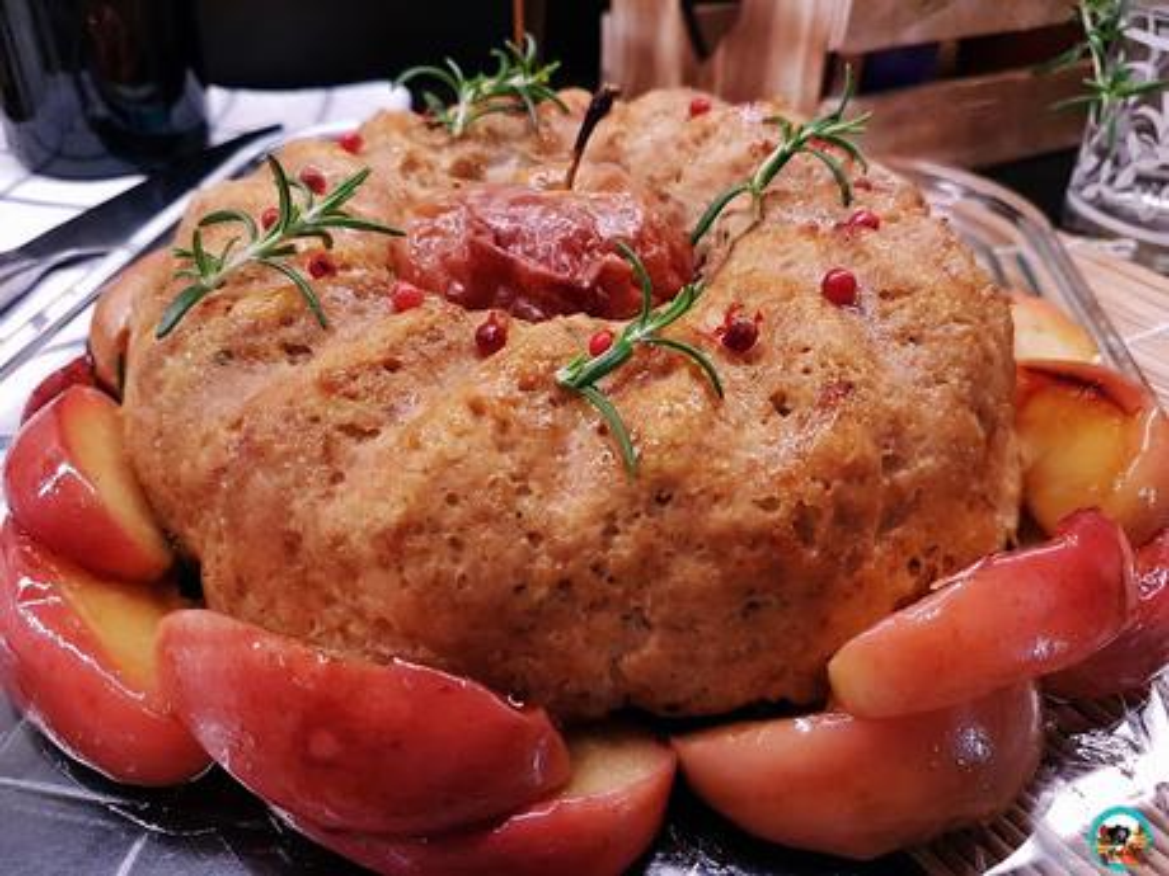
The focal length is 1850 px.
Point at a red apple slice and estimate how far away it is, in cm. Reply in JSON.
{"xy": [354, 730], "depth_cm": 38.1}
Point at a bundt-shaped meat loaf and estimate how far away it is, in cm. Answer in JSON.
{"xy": [529, 465], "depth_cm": 40.2}
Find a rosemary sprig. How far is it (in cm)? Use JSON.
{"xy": [268, 242], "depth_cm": 44.7}
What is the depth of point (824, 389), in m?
0.41
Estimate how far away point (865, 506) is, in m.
0.41
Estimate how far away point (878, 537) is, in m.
0.41
